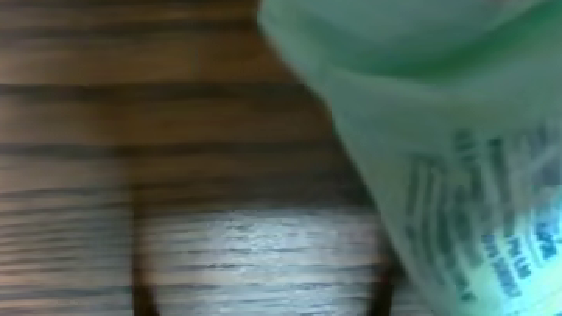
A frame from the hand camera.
farther item, point (435,2) vs point (260,273):
point (260,273)
3D dist point (80,80) to point (486,298):
7.2cm
point (484,56)–point (382,89) distance:
1.4cm
deeper of point (80,80) and point (285,313):
point (285,313)
estimated depth of point (382,89):
7.0cm
point (486,298) depth estimate:
8.3cm
